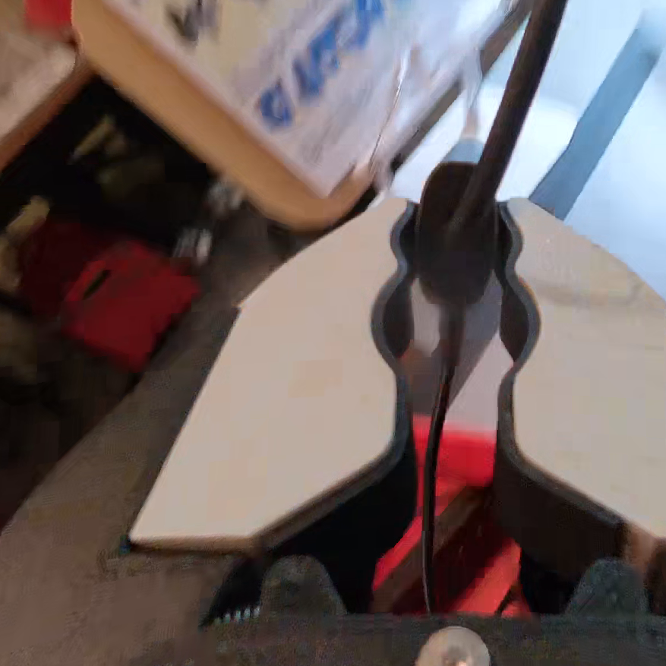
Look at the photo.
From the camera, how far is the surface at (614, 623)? 5.3 cm
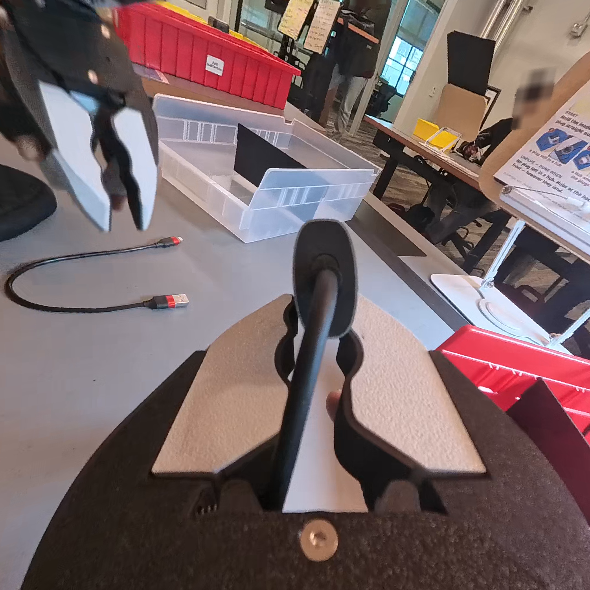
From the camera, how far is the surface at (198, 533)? 4.9 cm
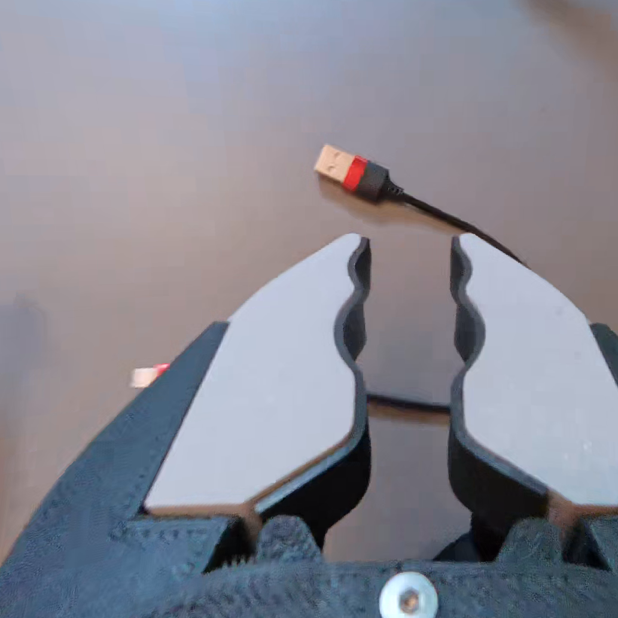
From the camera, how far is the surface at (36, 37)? 20.7 cm
